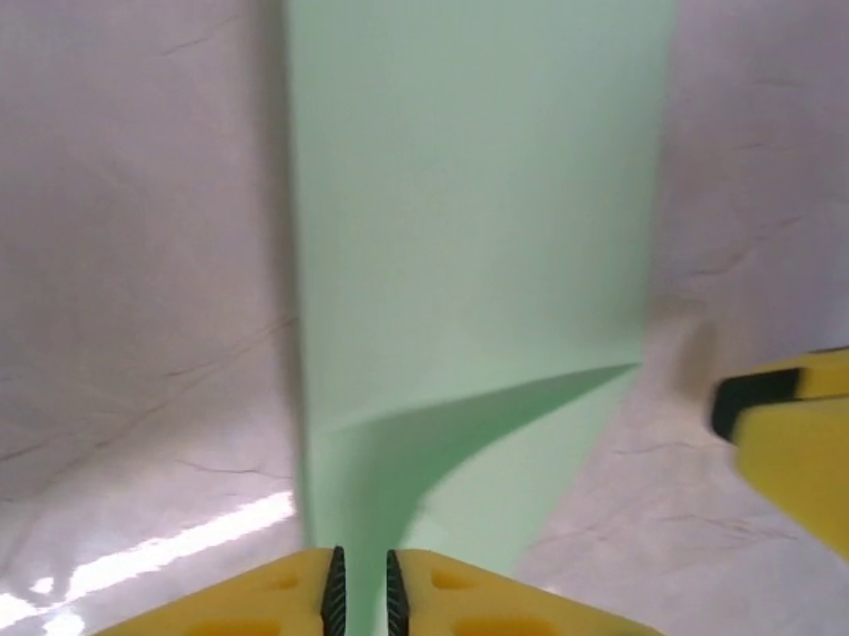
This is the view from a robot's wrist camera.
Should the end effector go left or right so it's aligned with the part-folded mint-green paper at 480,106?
Right
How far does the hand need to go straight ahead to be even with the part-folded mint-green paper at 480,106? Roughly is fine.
Approx. 8 cm
